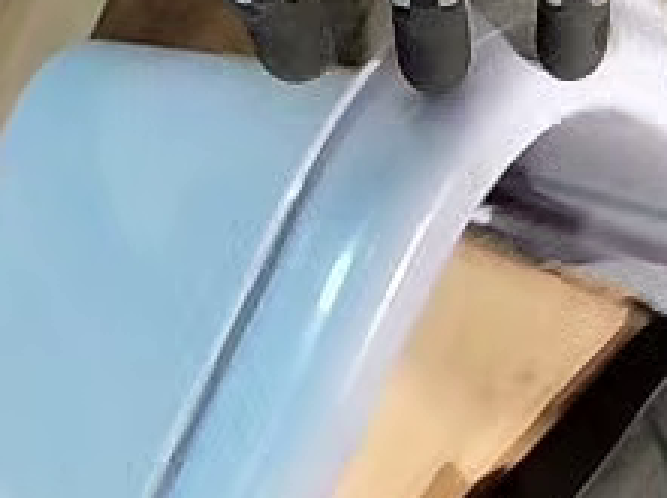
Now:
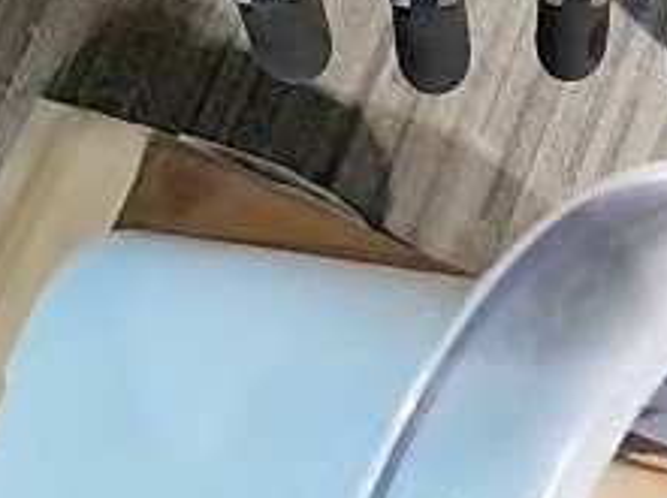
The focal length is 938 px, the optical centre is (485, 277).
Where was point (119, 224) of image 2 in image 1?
[95, 34]
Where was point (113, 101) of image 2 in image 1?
out of view
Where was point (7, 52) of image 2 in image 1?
out of view
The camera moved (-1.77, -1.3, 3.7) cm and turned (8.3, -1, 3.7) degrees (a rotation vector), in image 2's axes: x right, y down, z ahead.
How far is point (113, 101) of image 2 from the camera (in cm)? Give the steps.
Same point in image 1: out of view, so can't triangulate
Estimated depth ≈ 57.6 cm
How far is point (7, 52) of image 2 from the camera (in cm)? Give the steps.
Same point in image 1: out of view, so can't triangulate
Estimated depth ≈ 53.7 cm
